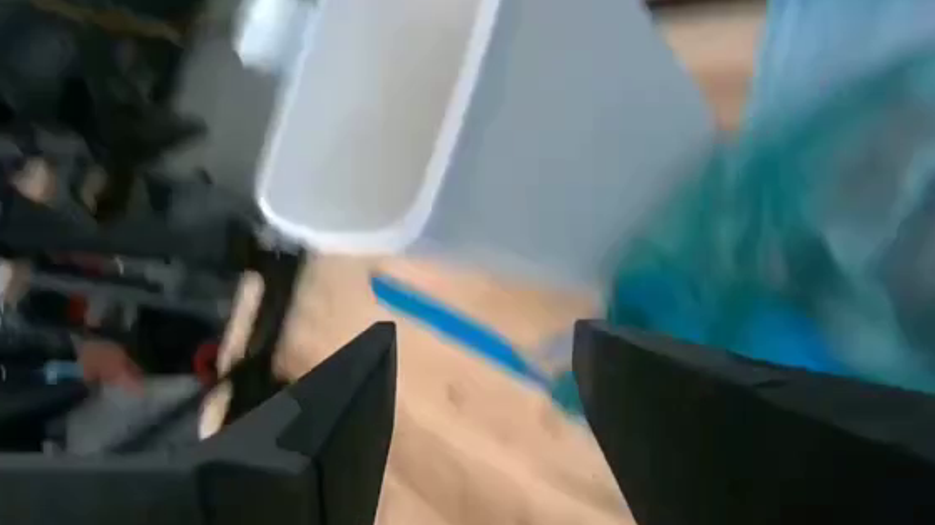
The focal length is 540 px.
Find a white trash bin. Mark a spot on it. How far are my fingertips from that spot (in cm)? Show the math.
Where the fingertips would meet: at (485, 340), depth: about 10.9 cm
White trash bin: at (492, 124), depth: about 25.1 cm
Ahead = object depth - fingertip depth = 25.1 - 10.9 = 14.2 cm
Right of the fingertips: about 1.7 cm
Down from the fingertips: about -7.6 cm
Total distance = sqrt(ahead^2 + right^2 + down^2) = sqrt(14.2^2 + 1.7^2 + (-7.6)^2) = 16.2 cm
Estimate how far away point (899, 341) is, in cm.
26.3
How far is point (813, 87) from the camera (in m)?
0.385
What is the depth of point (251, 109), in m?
3.288
